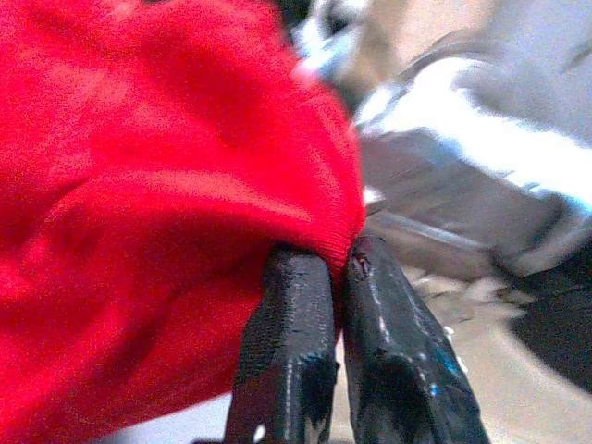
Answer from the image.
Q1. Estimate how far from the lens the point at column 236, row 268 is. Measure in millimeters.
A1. Roughly 92 millimeters from the viewpoint.

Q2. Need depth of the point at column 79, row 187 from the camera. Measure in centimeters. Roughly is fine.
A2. Approximately 10 centimeters.

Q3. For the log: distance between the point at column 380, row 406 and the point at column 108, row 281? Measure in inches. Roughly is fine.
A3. Straight line: 3 inches.

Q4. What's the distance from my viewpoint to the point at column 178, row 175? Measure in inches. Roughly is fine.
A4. It's 4 inches away.

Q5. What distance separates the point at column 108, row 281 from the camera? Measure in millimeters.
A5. Approximately 101 millimeters.

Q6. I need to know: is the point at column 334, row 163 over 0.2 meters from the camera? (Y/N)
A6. N

